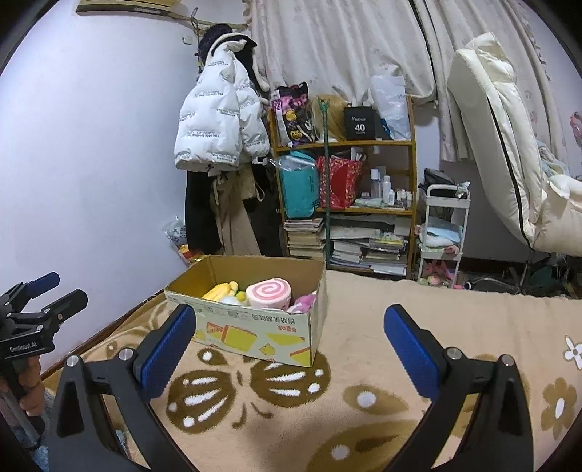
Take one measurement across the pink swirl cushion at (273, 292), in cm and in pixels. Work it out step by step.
Physical size ≈ 7.6 cm
Edges: (245, 290), (290, 294)
Apparent size = √((290 - 245)² + (294 - 290)²) = 45 px
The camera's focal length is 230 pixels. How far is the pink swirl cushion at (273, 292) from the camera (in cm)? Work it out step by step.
Depth = focal length × physical size / apparent size = 230 × 7.6 / 45 = 38.8 cm
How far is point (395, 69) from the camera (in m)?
0.764
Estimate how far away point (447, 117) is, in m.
0.792
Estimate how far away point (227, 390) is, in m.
0.266
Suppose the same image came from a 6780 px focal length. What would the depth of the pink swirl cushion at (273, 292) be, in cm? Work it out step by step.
Depth = focal length × physical size / apparent size = 6780 × 7.6 / 45 = 1145.1 cm
